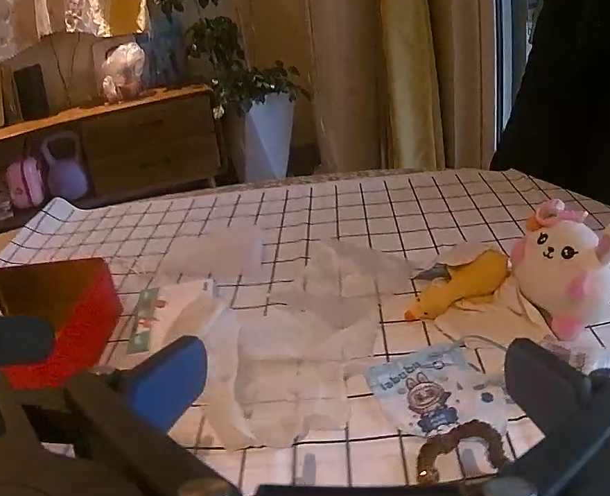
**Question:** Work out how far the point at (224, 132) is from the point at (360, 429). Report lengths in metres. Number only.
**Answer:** 1.77

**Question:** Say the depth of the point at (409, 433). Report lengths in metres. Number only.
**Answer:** 0.35

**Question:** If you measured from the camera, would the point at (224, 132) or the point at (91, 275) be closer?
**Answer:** point at (91, 275)

